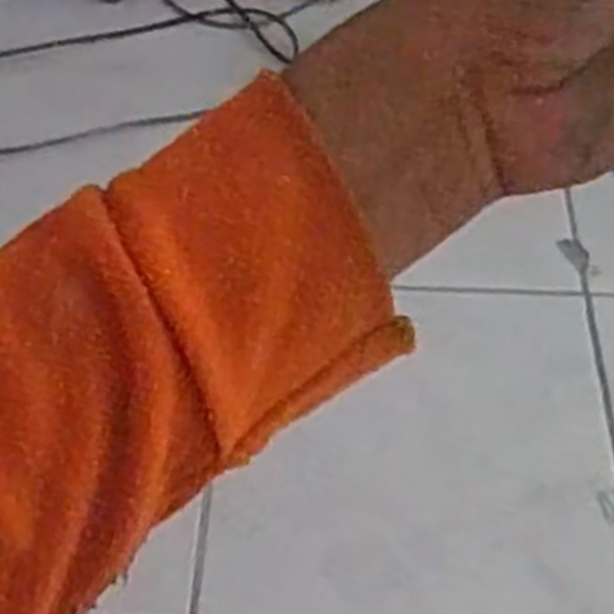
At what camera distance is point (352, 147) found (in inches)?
9.88

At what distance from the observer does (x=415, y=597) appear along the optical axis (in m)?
0.76

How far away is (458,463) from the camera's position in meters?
0.82

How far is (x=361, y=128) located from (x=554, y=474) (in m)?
0.61

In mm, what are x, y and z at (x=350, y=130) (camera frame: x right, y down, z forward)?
(10, -42, 251)

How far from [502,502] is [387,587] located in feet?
0.35

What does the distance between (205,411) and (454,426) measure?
597 mm

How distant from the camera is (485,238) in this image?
951 millimetres

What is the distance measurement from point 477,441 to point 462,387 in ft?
0.15

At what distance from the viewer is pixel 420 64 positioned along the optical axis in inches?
9.84

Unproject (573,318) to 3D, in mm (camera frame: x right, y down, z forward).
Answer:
(218, 7, 903)

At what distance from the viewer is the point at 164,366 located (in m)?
0.25

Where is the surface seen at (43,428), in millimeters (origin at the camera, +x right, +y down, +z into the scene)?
(-61, 28, 247)

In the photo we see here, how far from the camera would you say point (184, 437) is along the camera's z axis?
0.860 feet

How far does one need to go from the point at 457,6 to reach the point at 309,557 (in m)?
0.58

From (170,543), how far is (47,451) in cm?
53.4

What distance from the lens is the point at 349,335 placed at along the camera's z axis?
272mm

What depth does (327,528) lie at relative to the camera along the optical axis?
786 millimetres
